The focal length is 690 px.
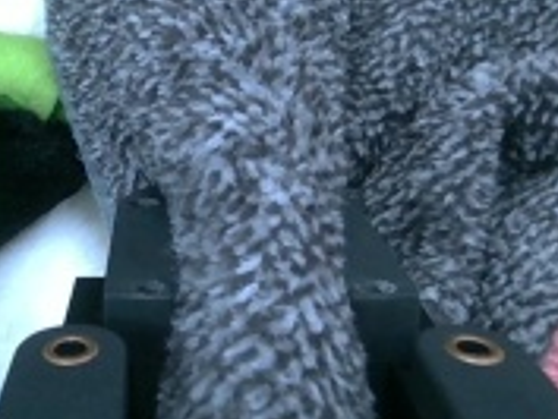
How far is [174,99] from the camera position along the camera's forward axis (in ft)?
0.290

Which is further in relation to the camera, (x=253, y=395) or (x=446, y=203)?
(x=446, y=203)

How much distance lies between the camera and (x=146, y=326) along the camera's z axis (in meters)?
0.076

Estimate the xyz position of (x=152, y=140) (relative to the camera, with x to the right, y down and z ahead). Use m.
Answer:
(-0.017, -0.009, 0.088)

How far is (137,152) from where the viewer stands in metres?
0.091

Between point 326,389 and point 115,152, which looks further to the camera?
point 115,152

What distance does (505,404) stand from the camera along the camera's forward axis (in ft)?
0.221

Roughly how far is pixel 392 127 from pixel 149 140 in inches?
1.76

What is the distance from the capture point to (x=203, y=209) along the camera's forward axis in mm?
82

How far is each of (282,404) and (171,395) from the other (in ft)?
0.040

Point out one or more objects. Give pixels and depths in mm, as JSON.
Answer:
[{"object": "grey fuzzy cloth", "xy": [326, 61], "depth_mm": 97}]

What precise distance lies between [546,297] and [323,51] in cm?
4.9

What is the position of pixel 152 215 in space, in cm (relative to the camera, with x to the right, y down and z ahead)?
(-1.7, 0.1, 9.0)

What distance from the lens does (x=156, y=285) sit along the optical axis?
77 millimetres

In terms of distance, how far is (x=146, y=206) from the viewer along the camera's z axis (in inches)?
3.62

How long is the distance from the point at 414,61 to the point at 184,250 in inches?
2.22

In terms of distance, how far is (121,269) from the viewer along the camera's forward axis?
3.13 inches
